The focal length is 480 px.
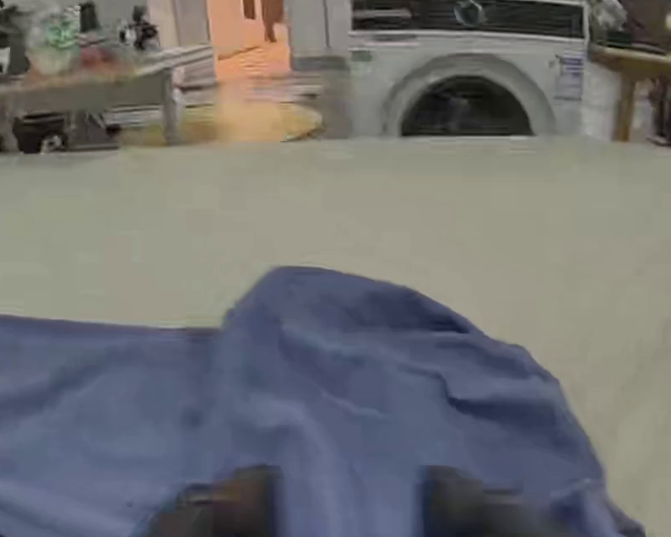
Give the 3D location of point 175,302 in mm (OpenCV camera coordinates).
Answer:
(-147, 31, 425)

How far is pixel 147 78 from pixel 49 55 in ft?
0.934

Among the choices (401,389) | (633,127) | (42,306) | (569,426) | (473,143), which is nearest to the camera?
(569,426)

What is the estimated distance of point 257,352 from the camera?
27.2 centimetres

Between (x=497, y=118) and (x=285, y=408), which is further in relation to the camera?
(x=497, y=118)

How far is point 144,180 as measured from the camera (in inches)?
30.06

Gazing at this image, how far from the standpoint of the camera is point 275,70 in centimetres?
582.4

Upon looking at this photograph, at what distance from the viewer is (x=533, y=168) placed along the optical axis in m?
0.703

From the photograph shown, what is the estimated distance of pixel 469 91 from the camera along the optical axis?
111.0 cm

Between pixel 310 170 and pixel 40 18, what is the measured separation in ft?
2.917

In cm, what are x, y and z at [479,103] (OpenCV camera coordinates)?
(36.2, -41.5, 112.6)

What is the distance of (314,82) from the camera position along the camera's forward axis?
4849mm

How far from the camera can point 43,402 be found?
0.296 meters

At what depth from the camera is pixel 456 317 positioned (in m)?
0.324

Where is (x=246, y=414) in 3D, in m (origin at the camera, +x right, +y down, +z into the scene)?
(-0.047, 0.076, 0.241)

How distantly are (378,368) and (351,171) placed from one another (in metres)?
0.486

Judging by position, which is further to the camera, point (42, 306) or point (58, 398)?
point (42, 306)

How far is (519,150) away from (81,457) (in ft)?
2.581

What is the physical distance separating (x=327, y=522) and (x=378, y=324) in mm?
146

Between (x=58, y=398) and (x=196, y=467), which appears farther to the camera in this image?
(x=58, y=398)

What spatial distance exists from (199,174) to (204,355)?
1.645ft

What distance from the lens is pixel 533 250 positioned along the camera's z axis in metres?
0.470

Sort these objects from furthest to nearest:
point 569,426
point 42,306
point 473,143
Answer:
point 473,143
point 42,306
point 569,426
